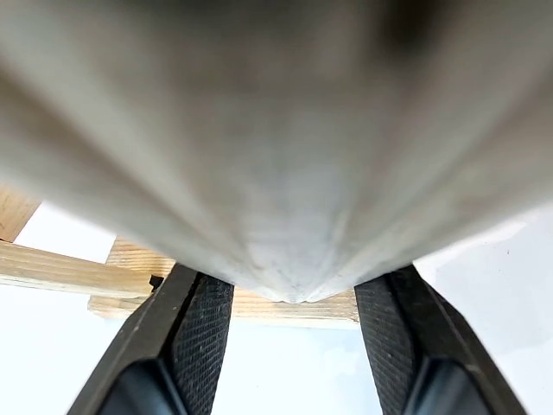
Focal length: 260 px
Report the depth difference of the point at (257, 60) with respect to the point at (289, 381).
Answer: around -14.6 centimetres
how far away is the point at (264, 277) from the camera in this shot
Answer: around 7.6 centimetres
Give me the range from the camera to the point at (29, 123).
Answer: around 4.9 centimetres
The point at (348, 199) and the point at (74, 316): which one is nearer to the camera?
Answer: the point at (348, 199)
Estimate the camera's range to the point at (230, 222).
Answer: around 6.1 centimetres
